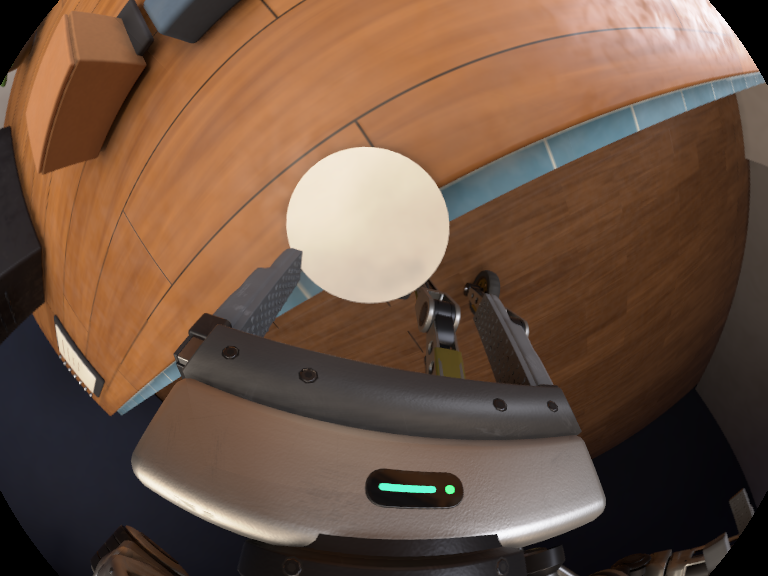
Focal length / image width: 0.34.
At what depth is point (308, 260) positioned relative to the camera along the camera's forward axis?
9.65 inches

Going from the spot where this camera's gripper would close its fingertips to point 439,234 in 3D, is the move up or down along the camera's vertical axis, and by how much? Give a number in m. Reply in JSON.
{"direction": "up", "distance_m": 0.047}

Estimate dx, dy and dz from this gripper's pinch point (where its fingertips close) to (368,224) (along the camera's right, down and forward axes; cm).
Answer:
(-1.9, -5.5, 7.3)

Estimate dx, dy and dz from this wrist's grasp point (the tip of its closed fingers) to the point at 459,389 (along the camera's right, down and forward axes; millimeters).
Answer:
(15, 28, -89)

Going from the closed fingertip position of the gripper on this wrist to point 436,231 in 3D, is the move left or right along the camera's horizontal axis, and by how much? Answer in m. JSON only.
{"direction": "right", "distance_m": 0.041}

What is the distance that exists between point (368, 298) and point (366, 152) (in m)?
0.140

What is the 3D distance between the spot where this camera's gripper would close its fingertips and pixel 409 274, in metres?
0.098

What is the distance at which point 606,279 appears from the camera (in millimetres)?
1139

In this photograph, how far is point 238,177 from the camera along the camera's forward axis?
0.212 metres

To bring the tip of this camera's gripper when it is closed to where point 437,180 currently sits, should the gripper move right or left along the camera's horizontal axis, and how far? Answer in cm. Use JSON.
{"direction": "right", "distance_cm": 4.1}

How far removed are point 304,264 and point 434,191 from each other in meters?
0.140

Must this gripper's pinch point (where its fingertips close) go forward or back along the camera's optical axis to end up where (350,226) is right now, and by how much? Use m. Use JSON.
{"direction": "forward", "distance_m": 0.074}

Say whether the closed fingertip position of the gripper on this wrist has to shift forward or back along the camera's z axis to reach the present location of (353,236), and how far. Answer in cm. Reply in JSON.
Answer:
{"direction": "forward", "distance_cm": 7.9}

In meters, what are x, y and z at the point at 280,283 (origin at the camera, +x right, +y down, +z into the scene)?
(-0.048, -0.002, 0.116)

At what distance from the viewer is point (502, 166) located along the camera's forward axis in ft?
0.823

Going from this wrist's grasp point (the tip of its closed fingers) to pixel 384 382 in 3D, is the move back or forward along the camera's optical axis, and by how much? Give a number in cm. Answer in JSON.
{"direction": "back", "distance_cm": 9.2}

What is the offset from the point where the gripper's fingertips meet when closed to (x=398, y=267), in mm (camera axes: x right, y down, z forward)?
(8, -18, 92)

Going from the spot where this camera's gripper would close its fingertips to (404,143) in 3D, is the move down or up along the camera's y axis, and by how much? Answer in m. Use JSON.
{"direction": "up", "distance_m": 0.120}

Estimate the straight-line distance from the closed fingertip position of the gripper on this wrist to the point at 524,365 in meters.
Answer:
0.085

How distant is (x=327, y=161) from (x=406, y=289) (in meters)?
0.141
